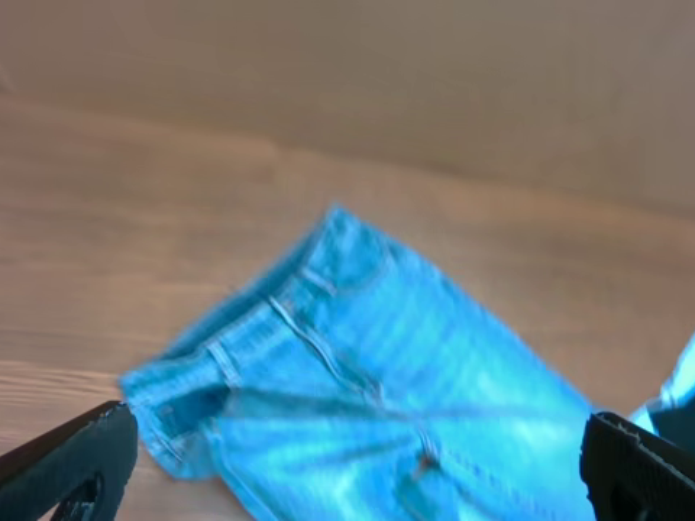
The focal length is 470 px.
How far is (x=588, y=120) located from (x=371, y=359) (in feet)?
1.492

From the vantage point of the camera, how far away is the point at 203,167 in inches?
26.91

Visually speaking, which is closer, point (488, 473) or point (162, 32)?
point (488, 473)

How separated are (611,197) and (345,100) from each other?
0.506 meters

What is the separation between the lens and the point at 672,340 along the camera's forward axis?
27.81 inches

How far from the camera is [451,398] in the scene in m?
0.580

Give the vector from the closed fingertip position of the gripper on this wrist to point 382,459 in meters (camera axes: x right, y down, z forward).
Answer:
(0.037, 0.182, 0.413)

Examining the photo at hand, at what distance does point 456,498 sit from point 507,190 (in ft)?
1.609

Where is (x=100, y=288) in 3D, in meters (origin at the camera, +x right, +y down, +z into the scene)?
(-0.296, 0.034, 0.572)

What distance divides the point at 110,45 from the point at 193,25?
118 mm

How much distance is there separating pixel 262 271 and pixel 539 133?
1.467 ft

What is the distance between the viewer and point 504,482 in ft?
1.764

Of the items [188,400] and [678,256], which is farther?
[678,256]

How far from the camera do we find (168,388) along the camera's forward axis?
0.516 metres

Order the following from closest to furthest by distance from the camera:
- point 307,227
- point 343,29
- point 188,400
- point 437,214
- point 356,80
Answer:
point 188,400 < point 343,29 < point 356,80 < point 307,227 < point 437,214

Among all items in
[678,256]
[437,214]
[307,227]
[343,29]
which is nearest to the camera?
[343,29]

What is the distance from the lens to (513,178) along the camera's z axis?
2.558 ft

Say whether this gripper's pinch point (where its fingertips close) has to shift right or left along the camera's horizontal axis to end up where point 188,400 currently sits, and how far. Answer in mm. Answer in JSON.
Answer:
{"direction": "left", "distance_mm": 174}

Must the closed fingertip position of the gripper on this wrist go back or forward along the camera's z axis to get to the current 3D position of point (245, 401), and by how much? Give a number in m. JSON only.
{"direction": "forward", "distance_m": 0.420}

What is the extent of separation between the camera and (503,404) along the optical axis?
0.588 meters

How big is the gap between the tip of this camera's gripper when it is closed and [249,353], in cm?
47.0

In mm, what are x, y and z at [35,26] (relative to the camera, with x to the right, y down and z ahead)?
(-378, -284, 577)

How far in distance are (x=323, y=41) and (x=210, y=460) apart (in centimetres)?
49.0

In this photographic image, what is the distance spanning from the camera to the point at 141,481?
48.6 centimetres

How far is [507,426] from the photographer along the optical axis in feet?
1.870

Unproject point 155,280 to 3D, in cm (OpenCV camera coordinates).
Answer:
(-23.8, 2.4, 59.0)

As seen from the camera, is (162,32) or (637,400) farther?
(637,400)
